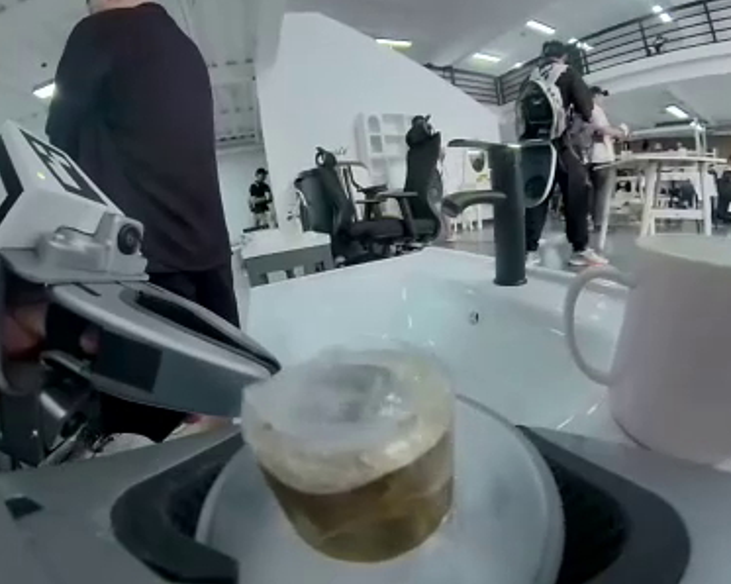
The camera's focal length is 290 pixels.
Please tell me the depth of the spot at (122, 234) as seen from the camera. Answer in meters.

0.137 meters

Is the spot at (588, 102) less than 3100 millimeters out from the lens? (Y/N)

Y

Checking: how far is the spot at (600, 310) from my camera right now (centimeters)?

25.0 centimeters

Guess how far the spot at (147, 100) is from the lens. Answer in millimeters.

495 millimeters

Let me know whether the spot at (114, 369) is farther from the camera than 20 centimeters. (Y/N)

N

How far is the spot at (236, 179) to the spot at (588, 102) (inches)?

201.8 inches

